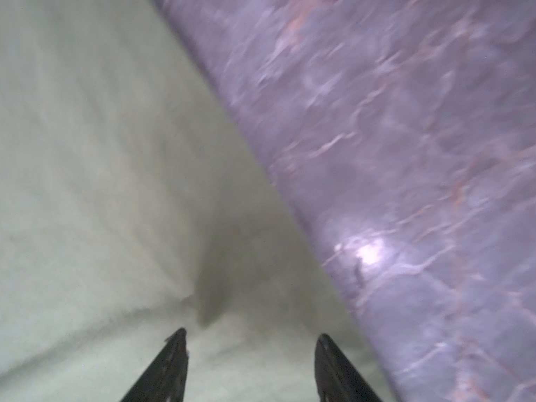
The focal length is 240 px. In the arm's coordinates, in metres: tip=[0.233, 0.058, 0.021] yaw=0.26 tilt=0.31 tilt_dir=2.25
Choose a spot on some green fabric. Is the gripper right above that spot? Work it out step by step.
Green fabric: pixel (113, 229)
Where the gripper would land: (253, 320)
Offset right in the picture ≈ -0.063 m
Offset up in the picture ≈ 0.040 m
Picture right, in the arm's axes = (cos(yaw), sin(yaw)) = (cos(0.26), sin(0.26)) = (0.966, 0.257)
Picture up, in the arm's axes = (-sin(yaw), cos(yaw)) = (-0.257, 0.966)
Move = offset right × picture right + offset up × picture up = -0.063 × (0.966, 0.257) + 0.040 × (-0.257, 0.966) = (-0.071, 0.022) m
New position = tip + move = (0.233, 0.058) + (-0.071, 0.022) = (0.162, 0.080) m
Distance to move = √((-0.071)² + 0.022²) = 0.074 m
Lined up (within 0.02 m)? 0.074 ≥ 0.02, so no
